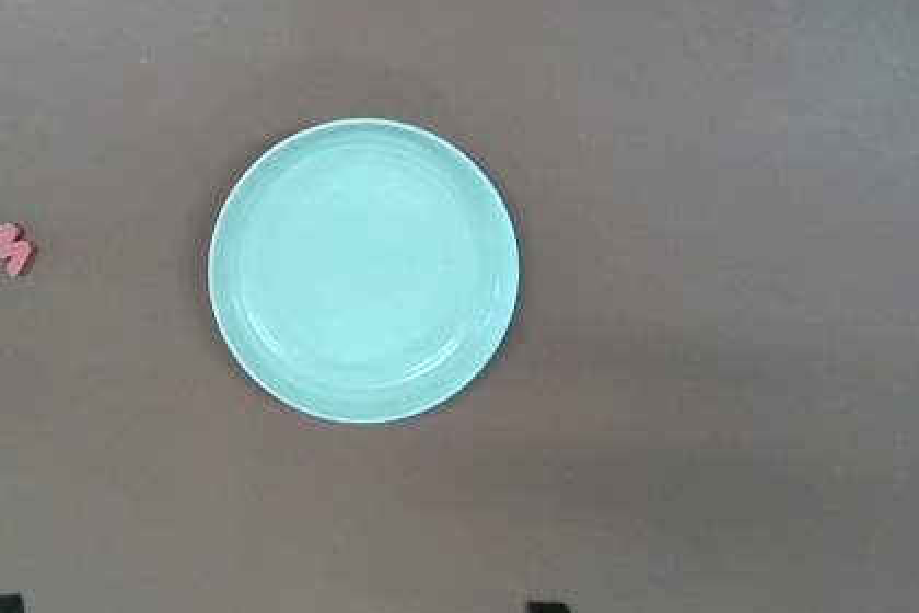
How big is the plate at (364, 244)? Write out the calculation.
Actual size ~ 19.7 cm
Edge pixels: (208, 270), (517, 270)
Apparent size = 517 - 208 = 309 px
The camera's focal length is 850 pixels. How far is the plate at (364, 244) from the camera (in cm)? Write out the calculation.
Depth = focal length * actual size / apparent size = 850 * 19.7 / 309 = 54.2 cm
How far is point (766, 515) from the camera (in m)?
0.599
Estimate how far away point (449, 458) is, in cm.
59.6
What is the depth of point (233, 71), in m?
0.537
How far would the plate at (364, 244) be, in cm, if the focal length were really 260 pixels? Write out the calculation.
Depth = focal length * actual size / apparent size = 260 * 19.7 / 309 = 16.6 cm
